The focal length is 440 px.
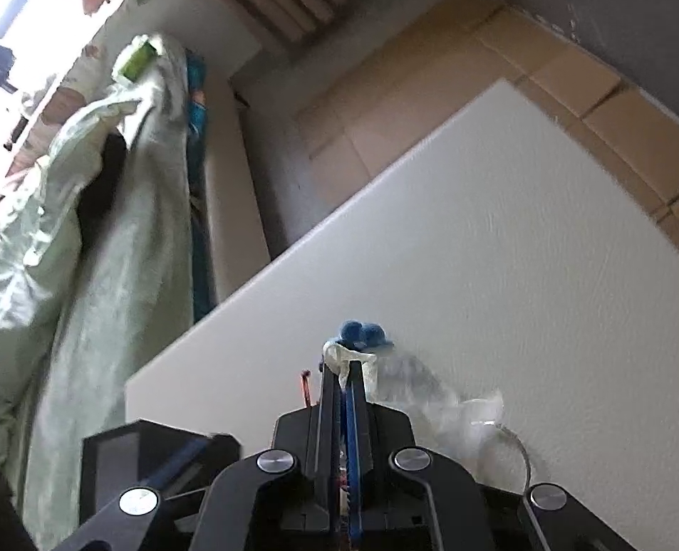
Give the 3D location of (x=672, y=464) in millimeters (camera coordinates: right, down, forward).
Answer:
(133, 76, 125)

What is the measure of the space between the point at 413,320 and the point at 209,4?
1557mm

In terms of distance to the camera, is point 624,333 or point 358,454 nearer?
point 358,454

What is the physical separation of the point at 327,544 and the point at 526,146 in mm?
229

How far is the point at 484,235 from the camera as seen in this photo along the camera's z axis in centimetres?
22.7

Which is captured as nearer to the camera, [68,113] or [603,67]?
[603,67]

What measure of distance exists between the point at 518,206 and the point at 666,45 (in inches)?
21.83

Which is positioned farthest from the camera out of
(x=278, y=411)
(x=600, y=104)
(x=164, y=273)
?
(x=600, y=104)

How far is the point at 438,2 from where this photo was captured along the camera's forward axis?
110.3 centimetres

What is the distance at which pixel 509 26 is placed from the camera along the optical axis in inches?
34.78

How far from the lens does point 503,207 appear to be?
225 mm

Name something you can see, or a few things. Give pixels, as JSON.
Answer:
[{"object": "thin wire hoop", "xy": [515, 441]}]

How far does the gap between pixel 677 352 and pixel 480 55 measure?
38.17 inches

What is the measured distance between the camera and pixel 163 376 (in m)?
0.371

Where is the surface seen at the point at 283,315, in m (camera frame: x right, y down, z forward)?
(-0.039, 0.028, 0.303)

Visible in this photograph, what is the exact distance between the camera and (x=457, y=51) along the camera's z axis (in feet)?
3.163

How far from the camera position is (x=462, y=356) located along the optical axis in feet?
0.688

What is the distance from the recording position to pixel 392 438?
0.094m
